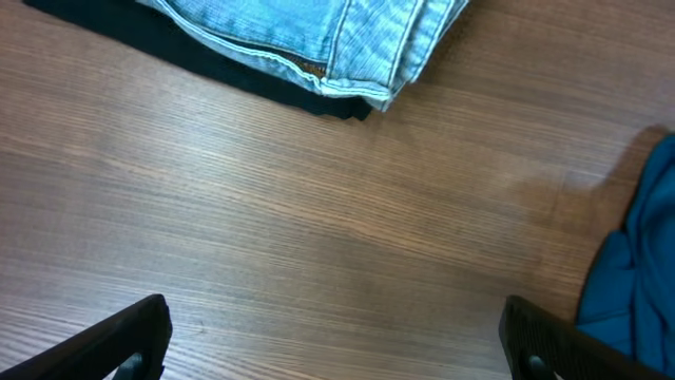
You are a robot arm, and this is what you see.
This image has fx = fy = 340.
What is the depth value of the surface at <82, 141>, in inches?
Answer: Approx. 10.3 in
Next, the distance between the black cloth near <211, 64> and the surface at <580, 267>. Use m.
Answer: Approx. 0.341 m
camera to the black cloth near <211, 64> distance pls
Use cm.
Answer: Approx. 24.8 cm
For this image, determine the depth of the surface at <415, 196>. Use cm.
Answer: Approx. 27.9 cm
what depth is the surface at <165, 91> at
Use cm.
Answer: Approx. 26.3 cm
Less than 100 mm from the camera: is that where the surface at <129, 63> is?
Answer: Nope
